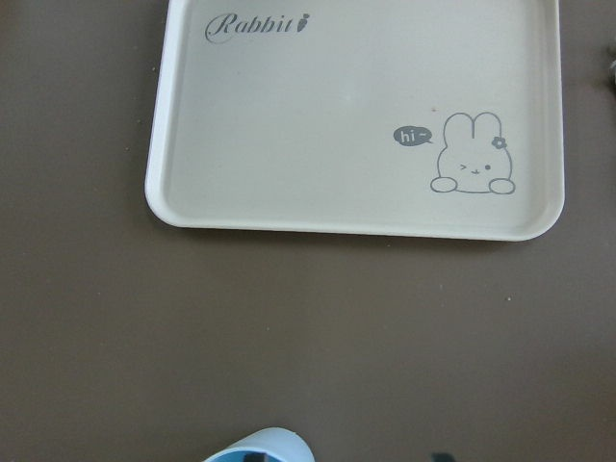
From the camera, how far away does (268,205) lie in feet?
1.121

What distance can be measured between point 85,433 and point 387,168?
0.976 feet

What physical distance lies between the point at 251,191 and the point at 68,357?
0.617ft

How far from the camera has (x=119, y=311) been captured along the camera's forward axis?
0.340 metres

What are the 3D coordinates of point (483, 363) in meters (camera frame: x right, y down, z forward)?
(0.120, 0.092, 0.306)

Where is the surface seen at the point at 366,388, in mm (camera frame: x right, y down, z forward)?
(40, 111, 311)

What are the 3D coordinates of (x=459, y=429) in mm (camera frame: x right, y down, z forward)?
(101, 135, 300)

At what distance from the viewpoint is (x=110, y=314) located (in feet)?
1.117

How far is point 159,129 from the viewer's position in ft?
1.165

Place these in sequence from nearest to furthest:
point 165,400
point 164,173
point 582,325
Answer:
point 582,325, point 165,400, point 164,173

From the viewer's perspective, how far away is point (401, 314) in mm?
317

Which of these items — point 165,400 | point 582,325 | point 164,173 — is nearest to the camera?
point 582,325

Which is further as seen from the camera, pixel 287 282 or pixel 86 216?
pixel 86 216

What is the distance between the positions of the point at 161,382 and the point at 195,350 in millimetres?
34

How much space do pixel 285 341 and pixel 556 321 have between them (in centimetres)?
18.9

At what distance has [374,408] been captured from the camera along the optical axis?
1.010 feet

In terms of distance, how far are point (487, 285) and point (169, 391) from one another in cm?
24.1

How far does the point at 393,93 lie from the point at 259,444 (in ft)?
0.863

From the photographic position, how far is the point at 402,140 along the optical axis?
0.339m

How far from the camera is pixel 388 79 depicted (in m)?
0.350

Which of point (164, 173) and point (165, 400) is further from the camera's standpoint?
point (164, 173)

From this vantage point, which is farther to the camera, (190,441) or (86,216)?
(86,216)

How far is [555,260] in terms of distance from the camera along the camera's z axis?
31.3 cm
